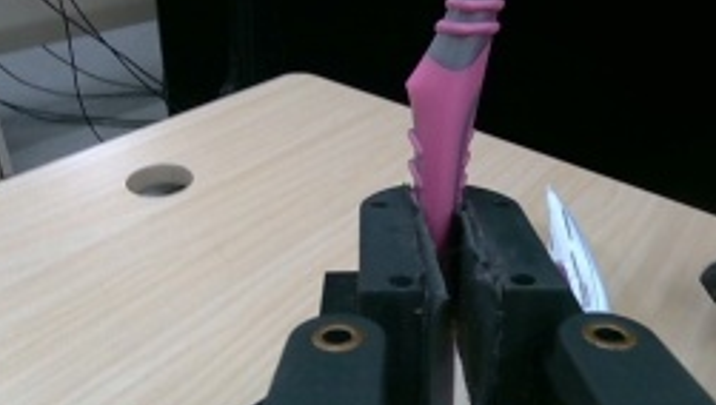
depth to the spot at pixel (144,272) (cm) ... 39
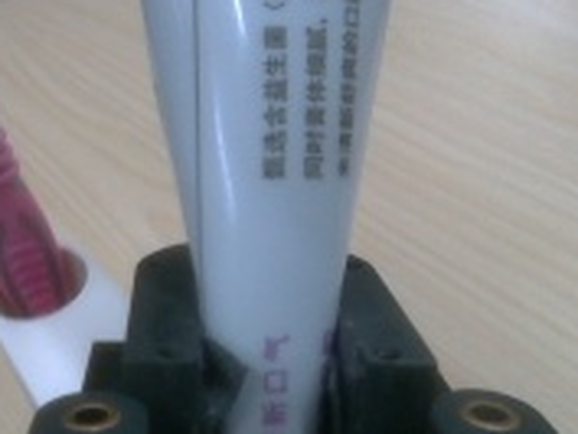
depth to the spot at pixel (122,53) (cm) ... 40
